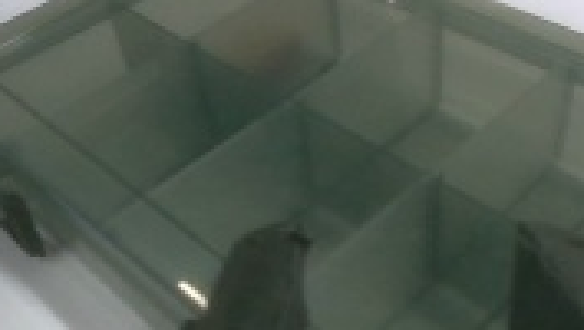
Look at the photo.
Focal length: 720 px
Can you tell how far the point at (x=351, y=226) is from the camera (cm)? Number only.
21.2
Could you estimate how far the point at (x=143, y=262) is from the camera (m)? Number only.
0.159
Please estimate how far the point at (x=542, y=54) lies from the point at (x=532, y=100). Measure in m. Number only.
0.022
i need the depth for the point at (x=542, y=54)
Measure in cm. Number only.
20.7
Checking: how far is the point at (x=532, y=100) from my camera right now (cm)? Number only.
19.2
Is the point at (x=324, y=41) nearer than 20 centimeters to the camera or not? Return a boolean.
false
